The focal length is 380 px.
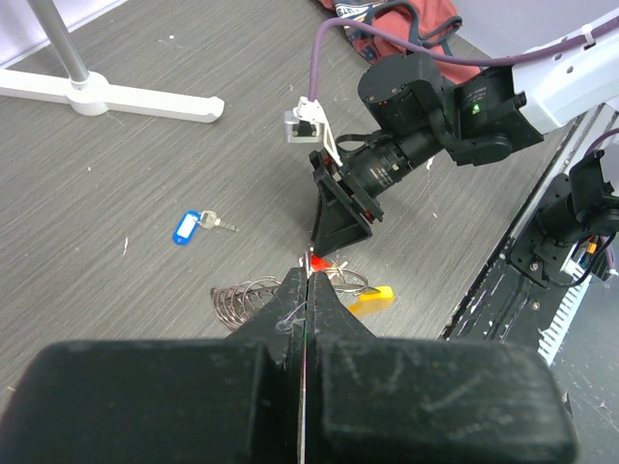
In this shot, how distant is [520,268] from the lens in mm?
527

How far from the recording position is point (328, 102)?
1.956 feet

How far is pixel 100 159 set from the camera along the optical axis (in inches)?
19.89

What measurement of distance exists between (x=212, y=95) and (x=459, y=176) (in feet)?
1.303

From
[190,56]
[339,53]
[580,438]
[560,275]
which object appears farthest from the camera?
[339,53]

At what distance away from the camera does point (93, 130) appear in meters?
0.519

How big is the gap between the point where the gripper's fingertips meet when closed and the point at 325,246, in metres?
0.315

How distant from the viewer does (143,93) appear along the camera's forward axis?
528 millimetres

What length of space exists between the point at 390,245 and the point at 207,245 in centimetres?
24.4

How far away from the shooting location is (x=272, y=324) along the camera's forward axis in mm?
90

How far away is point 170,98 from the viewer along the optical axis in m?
0.532

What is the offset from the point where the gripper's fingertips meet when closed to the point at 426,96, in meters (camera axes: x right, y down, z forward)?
(0.104, -0.137, 0.180)

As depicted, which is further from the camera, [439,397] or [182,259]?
[182,259]

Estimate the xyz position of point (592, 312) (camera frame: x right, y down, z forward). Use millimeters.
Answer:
(396, 111, 524)

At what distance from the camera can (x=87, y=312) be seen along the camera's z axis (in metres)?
0.433

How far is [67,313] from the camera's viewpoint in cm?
42.9

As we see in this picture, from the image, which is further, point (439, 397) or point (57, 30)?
point (57, 30)

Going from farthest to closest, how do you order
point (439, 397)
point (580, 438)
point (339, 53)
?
point (339, 53)
point (580, 438)
point (439, 397)

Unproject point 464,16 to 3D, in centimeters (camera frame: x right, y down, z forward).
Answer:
(30.0, -42.1, 72.5)

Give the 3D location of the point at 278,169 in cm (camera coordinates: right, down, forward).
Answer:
(-4.5, -9.1, 53.9)

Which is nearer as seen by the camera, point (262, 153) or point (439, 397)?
point (439, 397)

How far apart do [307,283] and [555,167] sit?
0.646 metres

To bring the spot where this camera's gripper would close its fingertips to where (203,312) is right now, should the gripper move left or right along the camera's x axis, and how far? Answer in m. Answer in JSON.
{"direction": "left", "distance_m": 0.124}

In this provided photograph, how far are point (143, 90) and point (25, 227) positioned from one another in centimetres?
23.7

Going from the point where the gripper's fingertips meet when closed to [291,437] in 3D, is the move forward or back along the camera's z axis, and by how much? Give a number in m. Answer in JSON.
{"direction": "back", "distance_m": 0.077}

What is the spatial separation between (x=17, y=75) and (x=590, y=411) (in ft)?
2.858

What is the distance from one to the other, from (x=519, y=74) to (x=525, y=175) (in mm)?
332
